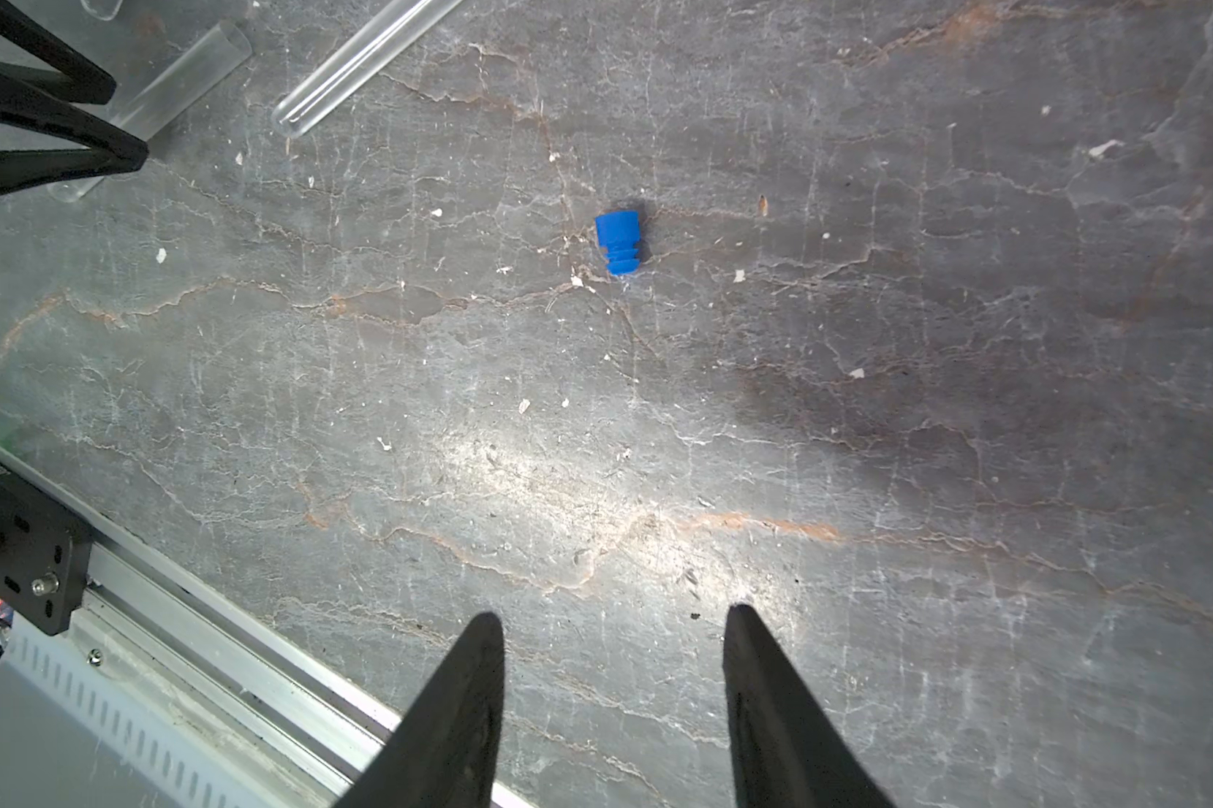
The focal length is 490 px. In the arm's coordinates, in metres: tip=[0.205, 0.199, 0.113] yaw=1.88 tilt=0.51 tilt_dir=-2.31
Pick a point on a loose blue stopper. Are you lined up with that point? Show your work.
Loose blue stopper: at (617, 245)
Spot straight below the gripper: (681, 502)
Gap right in the picture ≈ -0.023 m
Gap up in the picture ≈ 0.092 m
Picture right, in the arm's axes = (cos(yaw), sin(yaw)) = (cos(1.88), sin(1.88)) = (-0.304, 0.953)
Picture up, in the arm's axes = (-sin(yaw), cos(yaw)) = (-0.953, -0.304)
Move = gap right × picture right + gap up × picture up = -0.023 × (-0.304, 0.953) + 0.092 × (-0.953, -0.304) = (-0.081, -0.050) m
Target = tip + move = (0.205, 0.199) + (-0.081, -0.050) = (0.124, 0.149) m
Length of the move = √((-0.081)² + (-0.050)²) = 0.095 m
Lined up (within 0.02 m)? 0.095 ≥ 0.02, so no
